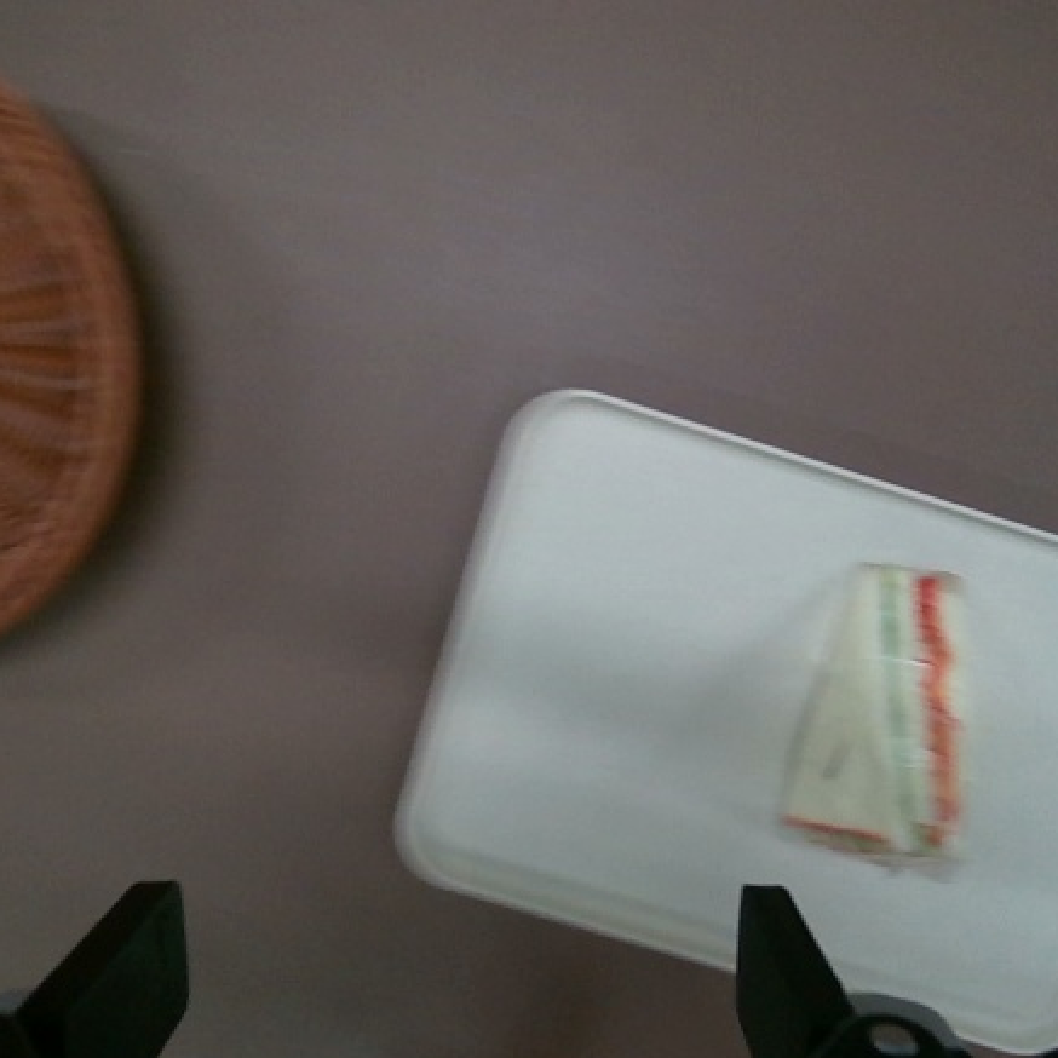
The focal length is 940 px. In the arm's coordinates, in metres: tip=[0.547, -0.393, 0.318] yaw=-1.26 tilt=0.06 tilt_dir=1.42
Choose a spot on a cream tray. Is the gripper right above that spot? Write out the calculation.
Cream tray: pixel (630, 679)
Spot straight below the gripper: (543, 609)
Error right in the picture ≈ 0.044 m
Error up in the picture ≈ -0.036 m
Picture right, in the arm's axes = (cos(yaw), sin(yaw)) = (cos(-1.26), sin(-1.26)) = (0.306, -0.952)
Picture up, in the arm's axes = (-sin(yaw), cos(yaw)) = (0.952, 0.306)
Move = error right × picture right + error up × picture up = 0.044 × (0.306, -0.952) + (-0.036) × (0.952, 0.306) = (-0.021, -0.053) m
Target = tip + move = (0.547, -0.393) + (-0.021, -0.053) = (0.526, -0.446) m
Length of the move = √((-0.021)² + (-0.053)²) = 0.057 m
Lined up (within 0.02 m)? 0.057 ≥ 0.02, so no
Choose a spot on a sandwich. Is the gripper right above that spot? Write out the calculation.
Sandwich: pixel (884, 713)
Spot straight below the gripper: (543, 609)
Error right in the picture ≈ 0.168 m
Error up in the picture ≈ -0.050 m
Picture right, in the arm's axes = (cos(yaw), sin(yaw)) = (cos(-1.26), sin(-1.26)) = (0.306, -0.952)
Picture up, in the arm's axes = (-sin(yaw), cos(yaw)) = (0.952, 0.306)
Move = error right × picture right + error up × picture up = 0.168 × (0.306, -0.952) + (-0.050) × (0.952, 0.306) = (0.004, -0.175) m
Target = tip + move = (0.547, -0.393) + (0.004, -0.175) = (0.551, -0.568) m
Length of the move = √(0.004² + (-0.175)²) = 0.175 m
Lined up (within 0.02 m)? 0.175 ≥ 0.02, so no
